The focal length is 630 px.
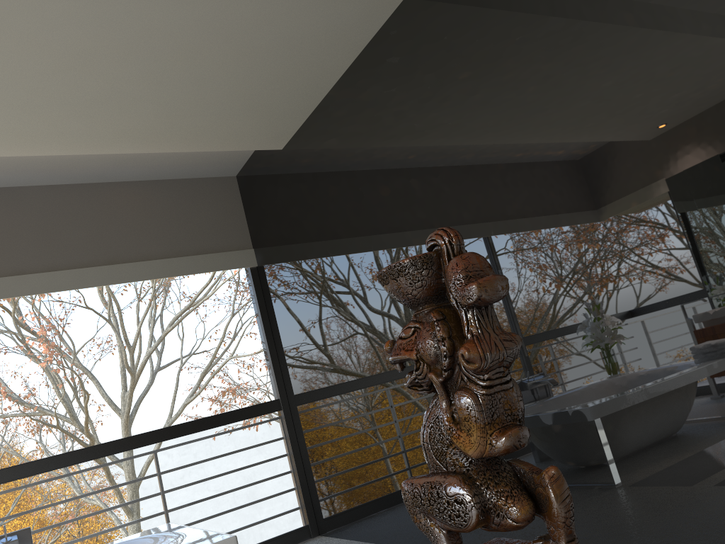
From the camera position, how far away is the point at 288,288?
476 centimetres

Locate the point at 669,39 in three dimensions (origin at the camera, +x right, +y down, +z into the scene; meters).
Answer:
(1.00, -0.74, 2.04)

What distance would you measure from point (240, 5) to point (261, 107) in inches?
40.0

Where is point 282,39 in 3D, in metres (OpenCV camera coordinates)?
(-0.41, -1.17, 3.24)

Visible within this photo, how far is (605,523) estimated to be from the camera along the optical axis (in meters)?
2.49

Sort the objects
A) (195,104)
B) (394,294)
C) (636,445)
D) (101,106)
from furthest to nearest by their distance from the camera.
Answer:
(195,104)
(101,106)
(636,445)
(394,294)

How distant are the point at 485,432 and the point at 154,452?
779cm

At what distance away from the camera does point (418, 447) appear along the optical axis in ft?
11.6

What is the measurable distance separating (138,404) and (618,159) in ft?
56.2

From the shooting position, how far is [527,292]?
8.86ft

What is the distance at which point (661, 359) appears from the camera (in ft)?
7.22

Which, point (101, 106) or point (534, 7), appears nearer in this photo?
point (534, 7)

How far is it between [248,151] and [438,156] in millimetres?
2317

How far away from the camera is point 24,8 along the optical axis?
2.55m

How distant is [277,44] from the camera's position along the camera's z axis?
3271mm

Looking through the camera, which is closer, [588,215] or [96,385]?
[588,215]

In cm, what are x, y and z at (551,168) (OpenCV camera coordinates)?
(75, -39, 251)

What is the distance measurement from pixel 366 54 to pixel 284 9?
64 centimetres

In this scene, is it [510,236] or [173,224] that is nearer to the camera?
[510,236]

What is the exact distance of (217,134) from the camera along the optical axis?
4073mm

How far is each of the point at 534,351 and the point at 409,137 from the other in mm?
1279

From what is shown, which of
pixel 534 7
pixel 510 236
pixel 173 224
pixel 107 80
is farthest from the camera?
pixel 173 224

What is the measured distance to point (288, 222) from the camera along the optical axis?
4.63m
